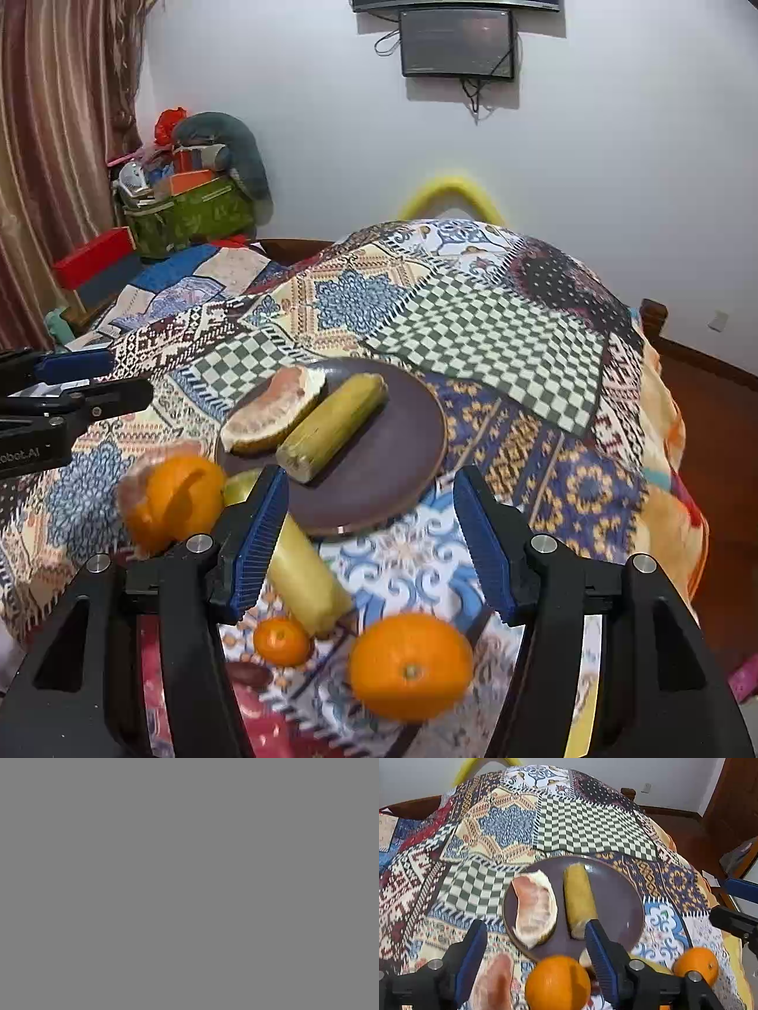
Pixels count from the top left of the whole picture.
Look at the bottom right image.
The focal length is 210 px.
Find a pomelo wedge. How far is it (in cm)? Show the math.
Pixel: (536, 911)
Edge pixels: (516, 910), (558, 909)
Size in the image = √((558 − 516)² + (910 − 909)²) = 42 px
Physical size ≈ 5.1 cm
Distance from the camera = focal length × physical size ÷ size in the image = 210 × 5.1 ÷ 42 = 25.5 cm
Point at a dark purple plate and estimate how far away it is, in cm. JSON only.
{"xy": [622, 903], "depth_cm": 28.4}
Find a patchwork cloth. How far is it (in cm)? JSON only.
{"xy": [502, 829], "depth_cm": 41.6}
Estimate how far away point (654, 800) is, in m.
1.63
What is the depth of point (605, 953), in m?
0.08
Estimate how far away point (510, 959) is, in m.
0.22
